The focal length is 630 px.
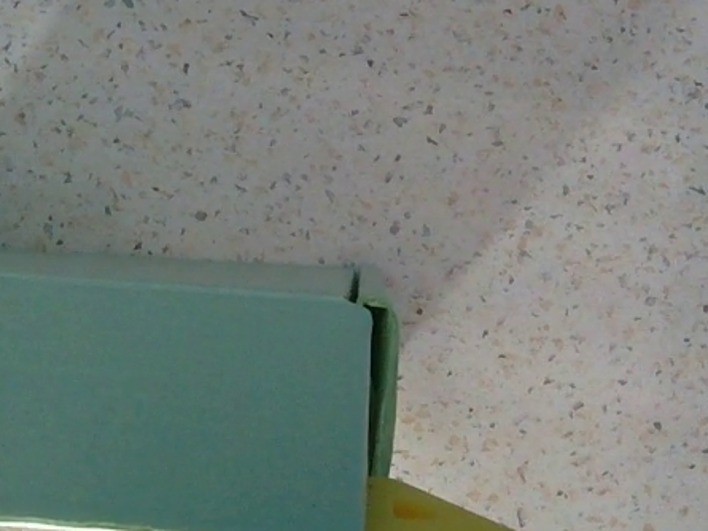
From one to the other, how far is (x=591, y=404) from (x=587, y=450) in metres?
0.01

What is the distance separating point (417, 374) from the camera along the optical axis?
0.20m

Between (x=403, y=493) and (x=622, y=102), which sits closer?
(x=403, y=493)

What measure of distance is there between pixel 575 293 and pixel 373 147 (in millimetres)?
80

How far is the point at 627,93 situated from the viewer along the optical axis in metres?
0.20

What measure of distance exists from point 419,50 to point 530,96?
3.9 centimetres

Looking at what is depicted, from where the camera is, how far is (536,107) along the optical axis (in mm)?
200

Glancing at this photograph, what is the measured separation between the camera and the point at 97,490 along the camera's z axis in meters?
0.08

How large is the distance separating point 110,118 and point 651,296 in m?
0.18

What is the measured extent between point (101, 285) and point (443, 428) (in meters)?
0.14

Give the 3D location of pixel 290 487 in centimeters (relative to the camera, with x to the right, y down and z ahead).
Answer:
(-0.8, 2.9, 8.2)

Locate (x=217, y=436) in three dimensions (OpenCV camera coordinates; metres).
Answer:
(-0.019, 0.024, 0.085)

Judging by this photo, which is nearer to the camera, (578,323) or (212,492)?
(212,492)

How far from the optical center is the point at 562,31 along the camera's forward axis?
0.20 metres

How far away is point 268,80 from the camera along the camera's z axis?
0.666 ft

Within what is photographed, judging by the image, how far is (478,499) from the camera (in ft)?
0.65

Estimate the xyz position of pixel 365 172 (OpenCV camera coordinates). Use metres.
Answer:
(0.004, -0.030, 0.201)

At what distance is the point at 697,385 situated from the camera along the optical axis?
0.20 meters

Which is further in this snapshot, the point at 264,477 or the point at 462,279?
the point at 462,279

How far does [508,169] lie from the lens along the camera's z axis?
0.657 ft
